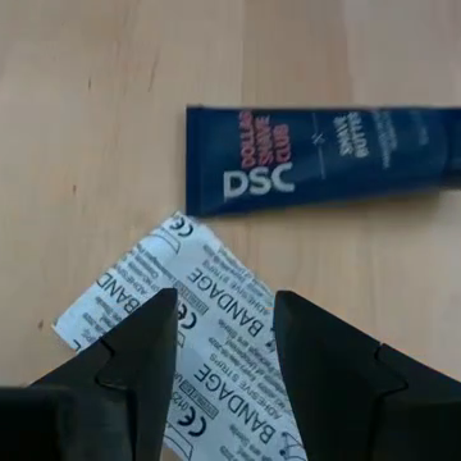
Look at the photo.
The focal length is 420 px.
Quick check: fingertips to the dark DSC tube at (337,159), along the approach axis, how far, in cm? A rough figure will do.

~4 centimetres

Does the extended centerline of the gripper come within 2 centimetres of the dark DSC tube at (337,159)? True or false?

False

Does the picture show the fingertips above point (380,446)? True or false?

True

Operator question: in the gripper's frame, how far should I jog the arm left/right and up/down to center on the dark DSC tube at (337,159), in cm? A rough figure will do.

4 centimetres to the right, 3 centimetres up

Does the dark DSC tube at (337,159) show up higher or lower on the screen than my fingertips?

Higher

